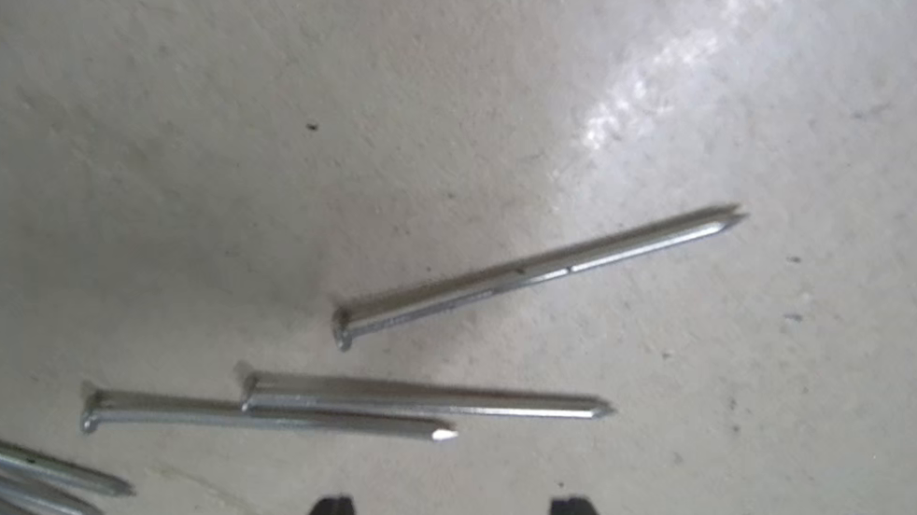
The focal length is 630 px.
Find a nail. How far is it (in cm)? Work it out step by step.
Position in the image: (389, 310)
Opposite edges: (333, 330), (734, 205)
Apparent size = √((734 - 333)² + (330 - 205)²) = 420 px
Physical size ≈ 7.4 cm
Distance = focal length × physical size / apparent size = 630 × 7.4 / 420 = 11.1 cm
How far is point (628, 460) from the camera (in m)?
0.137
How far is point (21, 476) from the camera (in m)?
0.136
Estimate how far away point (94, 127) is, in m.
0.100
